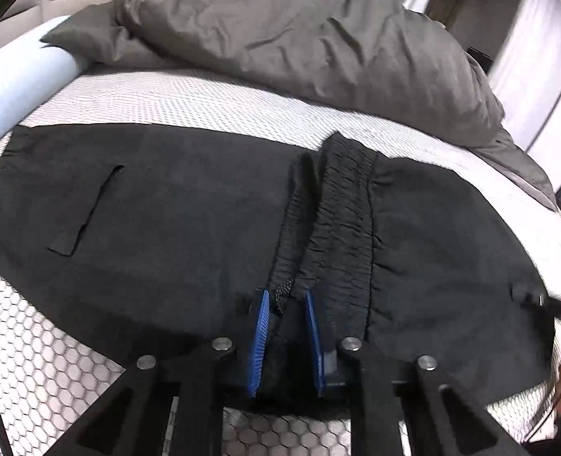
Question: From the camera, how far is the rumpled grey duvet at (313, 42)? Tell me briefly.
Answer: Close to 36.7cm.

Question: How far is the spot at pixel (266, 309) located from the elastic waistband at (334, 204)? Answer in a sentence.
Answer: My estimate is 8.6cm.

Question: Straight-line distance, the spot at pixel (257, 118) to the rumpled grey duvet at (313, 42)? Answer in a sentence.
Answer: My estimate is 21.0cm.

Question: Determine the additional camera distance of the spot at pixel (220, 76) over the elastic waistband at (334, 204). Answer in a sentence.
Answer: The spot at pixel (220, 76) sits 26.0cm further back.

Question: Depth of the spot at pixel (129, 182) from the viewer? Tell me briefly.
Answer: 17.0cm from the camera.

